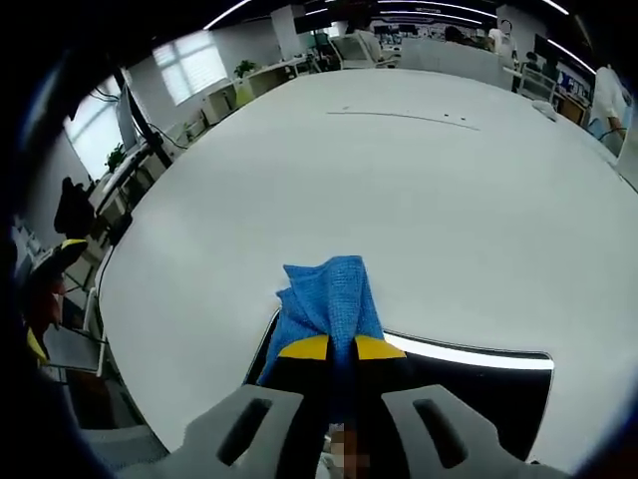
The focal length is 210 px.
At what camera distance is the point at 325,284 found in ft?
0.372

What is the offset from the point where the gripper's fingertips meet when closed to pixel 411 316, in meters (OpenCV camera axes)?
(0.044, -0.004, 0.004)

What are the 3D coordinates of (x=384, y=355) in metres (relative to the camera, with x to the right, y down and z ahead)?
(0.024, 0.051, 0.083)

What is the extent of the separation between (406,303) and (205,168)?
420 millimetres

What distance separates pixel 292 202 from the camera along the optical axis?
0.224 metres

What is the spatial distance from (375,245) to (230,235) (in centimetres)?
15.5

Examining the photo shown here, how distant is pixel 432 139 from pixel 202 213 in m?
0.347

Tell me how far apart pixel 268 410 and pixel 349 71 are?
104.5cm

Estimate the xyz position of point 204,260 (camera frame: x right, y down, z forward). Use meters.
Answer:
(-0.140, 0.020, 0.201)

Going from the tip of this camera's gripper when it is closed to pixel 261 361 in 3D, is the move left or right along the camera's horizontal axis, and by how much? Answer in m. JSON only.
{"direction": "left", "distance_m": 0.062}

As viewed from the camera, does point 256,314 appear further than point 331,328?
Yes

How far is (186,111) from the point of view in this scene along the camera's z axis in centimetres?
319.9

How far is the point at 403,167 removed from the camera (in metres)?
0.225

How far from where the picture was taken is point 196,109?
336.4 centimetres

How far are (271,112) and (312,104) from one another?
0.119m

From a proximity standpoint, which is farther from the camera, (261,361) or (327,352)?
(261,361)

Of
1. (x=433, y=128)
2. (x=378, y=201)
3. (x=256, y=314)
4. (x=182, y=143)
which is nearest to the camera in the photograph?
(x=256, y=314)

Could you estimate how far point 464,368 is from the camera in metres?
0.098

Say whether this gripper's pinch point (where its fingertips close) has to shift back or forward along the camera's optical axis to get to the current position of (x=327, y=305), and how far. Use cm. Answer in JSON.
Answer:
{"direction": "back", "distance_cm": 1.9}

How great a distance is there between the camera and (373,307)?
11.5cm

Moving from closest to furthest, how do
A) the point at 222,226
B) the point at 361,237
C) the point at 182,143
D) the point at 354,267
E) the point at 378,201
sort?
1. the point at 354,267
2. the point at 361,237
3. the point at 378,201
4. the point at 222,226
5. the point at 182,143

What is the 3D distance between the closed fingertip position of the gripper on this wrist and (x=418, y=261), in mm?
75

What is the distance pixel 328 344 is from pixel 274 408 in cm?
4.8

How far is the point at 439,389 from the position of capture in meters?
0.054

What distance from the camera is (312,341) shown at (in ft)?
0.318

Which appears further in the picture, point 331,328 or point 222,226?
point 222,226

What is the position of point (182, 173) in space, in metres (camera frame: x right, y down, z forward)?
(-0.348, -0.164, 0.382)
